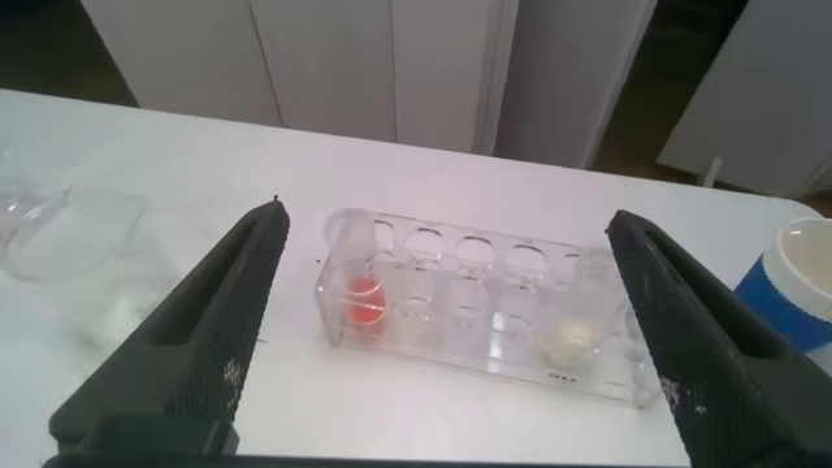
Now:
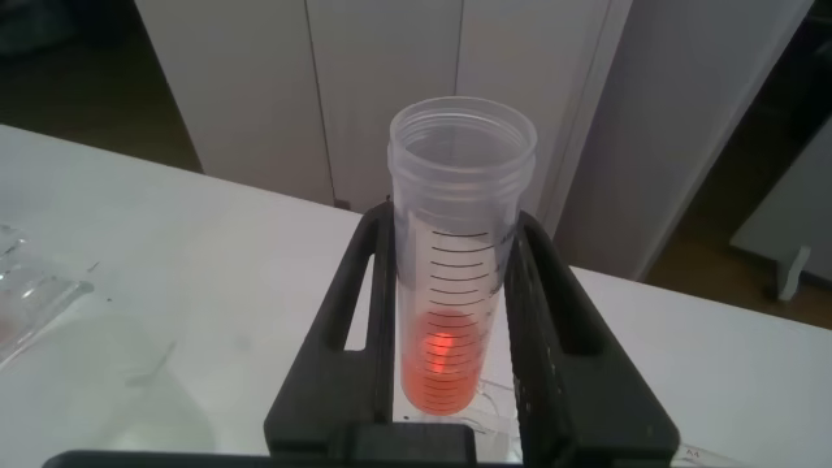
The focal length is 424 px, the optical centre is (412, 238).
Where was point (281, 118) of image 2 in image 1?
[225, 73]
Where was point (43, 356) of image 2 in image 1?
[38, 251]
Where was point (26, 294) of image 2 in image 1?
[11, 208]
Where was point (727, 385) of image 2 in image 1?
[587, 221]
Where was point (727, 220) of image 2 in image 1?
[656, 141]
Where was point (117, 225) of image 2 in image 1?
[81, 152]
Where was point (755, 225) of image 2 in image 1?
[676, 141]
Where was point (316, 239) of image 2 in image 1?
[261, 148]
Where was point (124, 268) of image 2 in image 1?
[94, 184]
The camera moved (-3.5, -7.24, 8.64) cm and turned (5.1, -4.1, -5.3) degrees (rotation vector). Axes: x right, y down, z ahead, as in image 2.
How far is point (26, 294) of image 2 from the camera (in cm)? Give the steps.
In image 1: (11, 208)
Lens distortion: small
Corrected for the turn = (11, 208) rotated by (-5.1, 4.1, 5.3) degrees = (69, 213)
Parallax in y = 213 - 294 = -81 px
Pixels from centre = 213 - 238 = -25 px
Depth = (focal length × move down - pixels from centre × move ahead) / parallax = (424 × (-7.24) - (-25) × 8.64) / (-81) = (-3069.76 - (-216)) / (-81) = -2853.76 / (-81) = 35.2 cm
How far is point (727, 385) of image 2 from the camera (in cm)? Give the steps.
In image 1: (587, 221)
Lens distortion: small
Corrected for the turn = (587, 221) rotated by (-5.1, 4.1, 5.3) degrees = (623, 277)
Parallax in y = 277 - 385 = -108 px
Pixels from centre = 277 - 238 = 39 px
Depth = (focal length × move down - pixels from centre × move ahead) / parallax = (424 × (-7.24) - 39 × 8.64) / (-108) = (-3069.76 - 336.96) / (-108) = -3406.72 / (-108) = 31.5 cm
